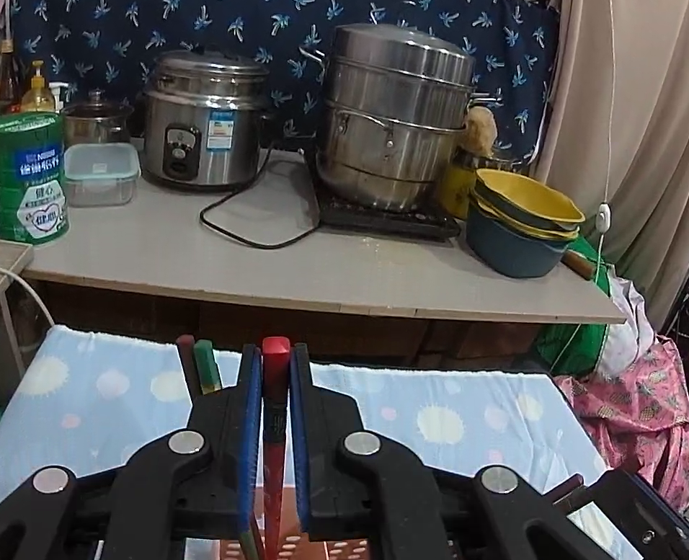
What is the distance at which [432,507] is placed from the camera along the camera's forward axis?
0.064 metres

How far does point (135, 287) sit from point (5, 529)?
0.556 m

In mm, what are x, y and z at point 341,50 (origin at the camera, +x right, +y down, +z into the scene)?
(6, -396, 697)

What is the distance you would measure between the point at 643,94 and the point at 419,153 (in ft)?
2.603

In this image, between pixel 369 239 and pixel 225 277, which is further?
pixel 369 239

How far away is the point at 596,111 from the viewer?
0.970m

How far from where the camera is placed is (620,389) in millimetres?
854

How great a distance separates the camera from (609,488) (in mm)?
150

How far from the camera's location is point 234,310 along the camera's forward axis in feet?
2.221

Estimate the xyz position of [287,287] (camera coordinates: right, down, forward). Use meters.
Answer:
(-0.079, 0.010, 0.623)

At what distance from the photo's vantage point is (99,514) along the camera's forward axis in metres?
0.059

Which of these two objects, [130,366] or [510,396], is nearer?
[130,366]

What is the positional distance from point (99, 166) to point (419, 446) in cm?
67.5

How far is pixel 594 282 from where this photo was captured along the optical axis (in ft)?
2.872

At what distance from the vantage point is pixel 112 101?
2.950 feet

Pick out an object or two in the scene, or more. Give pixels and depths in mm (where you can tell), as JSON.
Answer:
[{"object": "green tin", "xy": [28, 176], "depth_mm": 488}, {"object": "steel steamer pot", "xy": [395, 119], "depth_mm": 709}, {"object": "counter", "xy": [273, 271], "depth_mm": 647}, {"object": "red chopstick", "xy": [273, 464]}, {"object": "blue dotted tablecloth", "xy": [99, 407], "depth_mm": 380}, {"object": "rice cooker", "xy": [202, 132], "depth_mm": 740}]

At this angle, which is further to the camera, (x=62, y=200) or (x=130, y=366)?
(x=62, y=200)

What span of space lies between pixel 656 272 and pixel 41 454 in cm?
148.9
